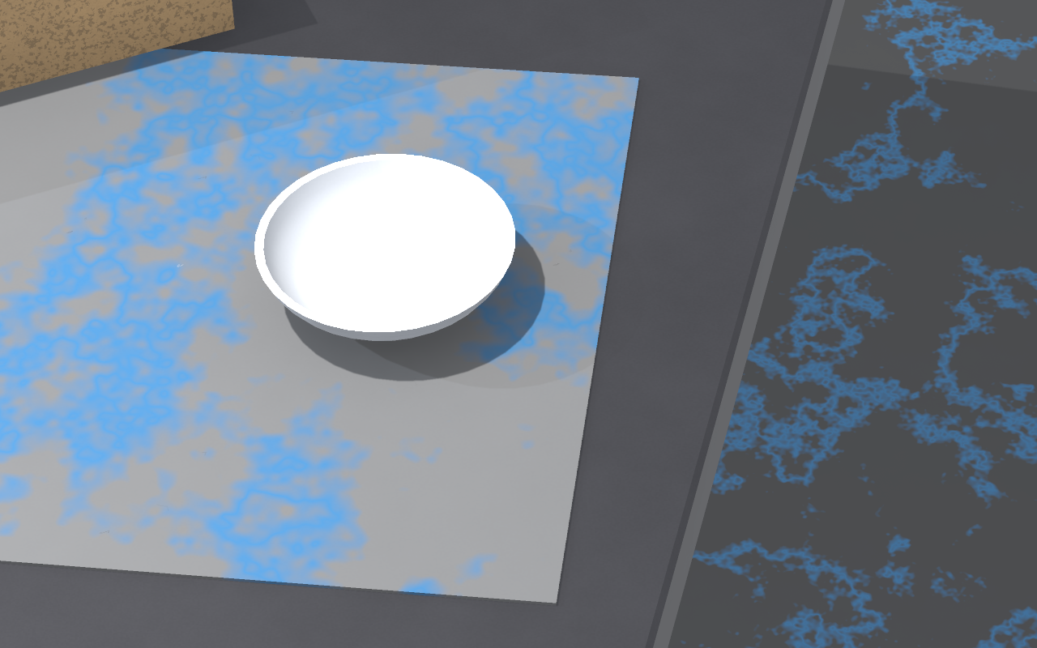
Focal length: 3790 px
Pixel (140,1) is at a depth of 1.33 m.
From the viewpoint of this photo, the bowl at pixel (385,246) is 1.26 m away.
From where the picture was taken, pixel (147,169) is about 1.30 m away.
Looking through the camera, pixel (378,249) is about 1.26 m away.
